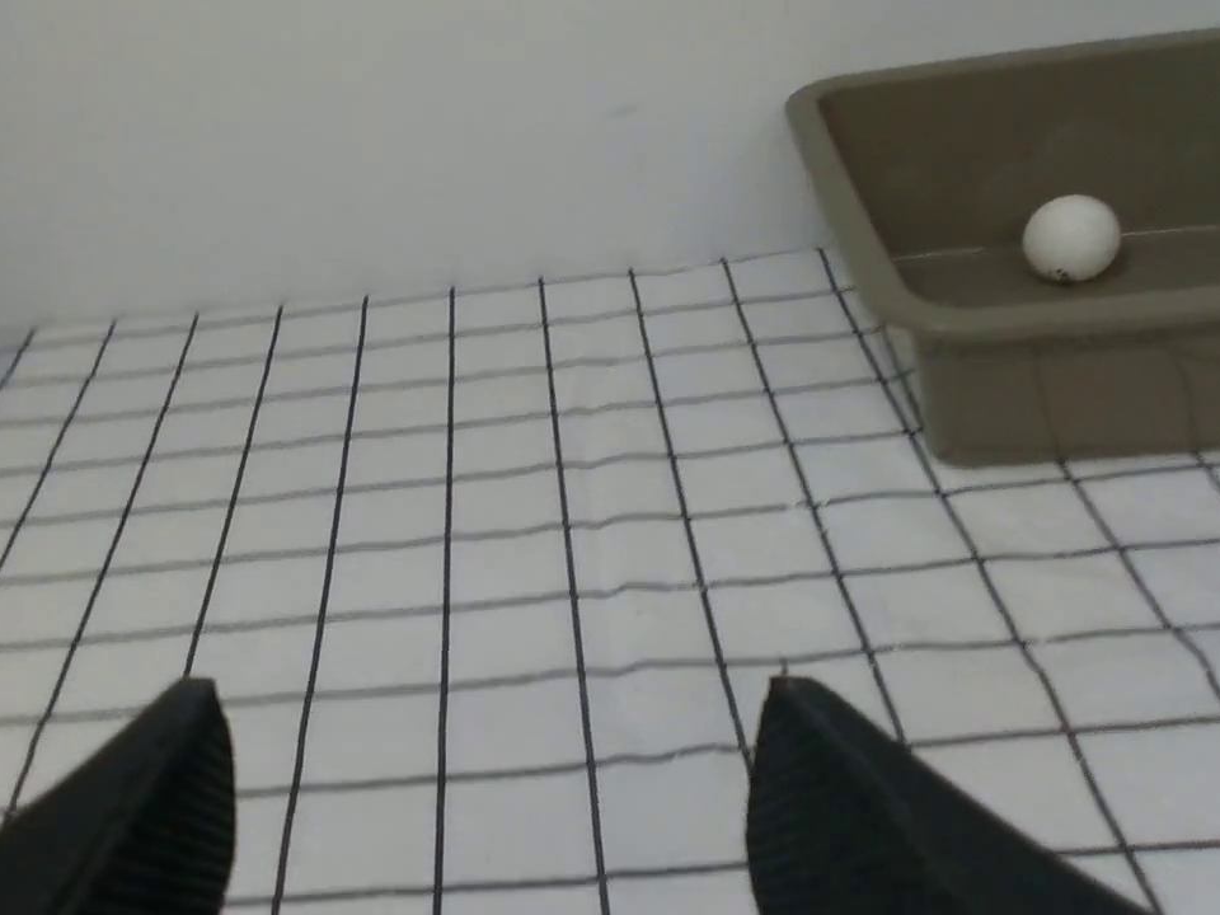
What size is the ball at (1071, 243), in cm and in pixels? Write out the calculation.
Actual size ≈ 3.9 cm
Edges: (1071, 195), (1071, 282)
Apparent size = 282 - 195 = 87 px
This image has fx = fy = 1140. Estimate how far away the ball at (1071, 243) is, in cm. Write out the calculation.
Depth = focal length · actual size / apparent size = 1140 · 3.9 / 87 = 51.1 cm
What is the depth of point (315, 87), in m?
0.560
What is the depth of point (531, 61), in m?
0.549
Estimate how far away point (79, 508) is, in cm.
51.4
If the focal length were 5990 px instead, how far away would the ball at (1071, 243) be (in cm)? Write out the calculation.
Depth = focal length · actual size / apparent size = 5990 · 3.9 / 87 = 268.5 cm
